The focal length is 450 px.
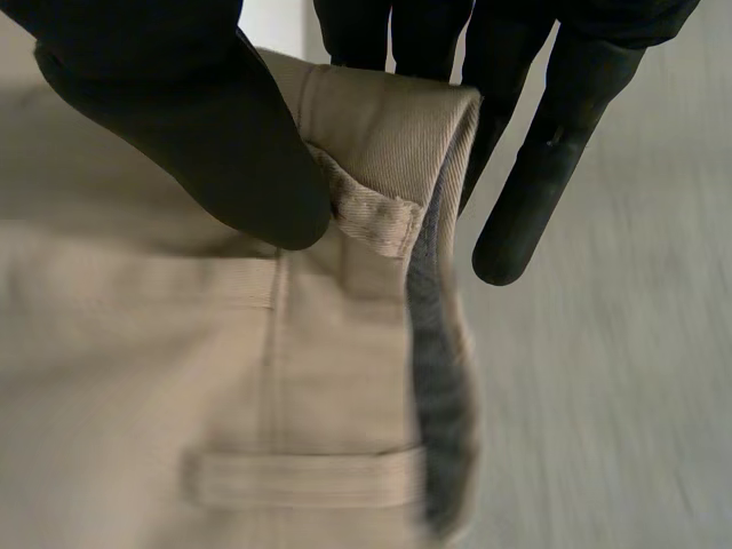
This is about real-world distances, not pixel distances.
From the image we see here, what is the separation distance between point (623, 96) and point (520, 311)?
0.307 metres

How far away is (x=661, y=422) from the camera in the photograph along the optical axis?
50.8 centimetres

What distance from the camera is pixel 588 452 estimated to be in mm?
520

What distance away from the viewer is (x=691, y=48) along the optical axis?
564 millimetres

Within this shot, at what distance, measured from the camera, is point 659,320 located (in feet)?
1.722

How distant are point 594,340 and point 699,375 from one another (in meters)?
0.115

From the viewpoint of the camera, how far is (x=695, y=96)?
554 millimetres

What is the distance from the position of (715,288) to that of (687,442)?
17.7 centimetres

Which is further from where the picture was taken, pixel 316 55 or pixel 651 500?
pixel 316 55

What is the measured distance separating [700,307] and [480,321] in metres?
0.249

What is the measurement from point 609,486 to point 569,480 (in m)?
0.043

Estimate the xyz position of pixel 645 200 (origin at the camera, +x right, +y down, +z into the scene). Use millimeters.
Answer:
(348, -86, 549)

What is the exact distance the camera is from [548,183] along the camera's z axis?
0.124m

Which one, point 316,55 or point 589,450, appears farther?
point 316,55

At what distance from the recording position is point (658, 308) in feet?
1.729

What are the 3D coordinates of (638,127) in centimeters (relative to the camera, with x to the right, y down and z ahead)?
(34.9, -18.1, 56.4)

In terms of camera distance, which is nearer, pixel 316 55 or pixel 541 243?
pixel 541 243

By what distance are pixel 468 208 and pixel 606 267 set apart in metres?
0.183

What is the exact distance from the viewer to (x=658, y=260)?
0.536 meters

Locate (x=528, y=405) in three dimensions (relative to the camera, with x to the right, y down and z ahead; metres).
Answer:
(0.202, 0.163, 0.543)

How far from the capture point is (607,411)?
1.714 feet
